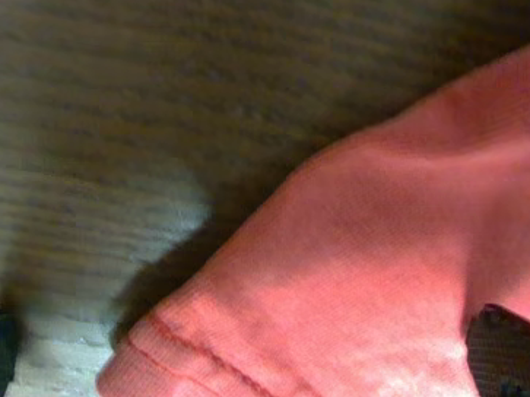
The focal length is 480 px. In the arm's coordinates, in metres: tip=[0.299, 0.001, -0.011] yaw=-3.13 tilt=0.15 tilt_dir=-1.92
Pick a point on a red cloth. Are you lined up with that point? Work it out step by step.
Red cloth: pixel (517, 199)
Going straight down, the gripper lands at: (238, 331)
Offset right in the image ~ 0.053 m
Offset up in the image ~ 0.028 m
Image right, in the arm's axes = (cos(yaw), sin(yaw)) = (cos(-3.13), sin(-3.13)) = (-1.000, -0.012)
Image up, in the arm's axes = (-sin(yaw), cos(yaw)) = (0.012, -1.000)
Move = offset right * image right + offset up * image up = 0.053 * (-1.000, -0.012) + 0.028 * (0.012, -1.000) = (-0.053, -0.029) m
Target = tip + move = (0.299, 0.001) + (-0.053, -0.029) = (0.246, -0.028) m
Length of the move = sqrt((-0.053)**2 + (-0.029)**2) = 0.060 m
Lined up (within 0.02 m)? 0.060 >= 0.02, so no
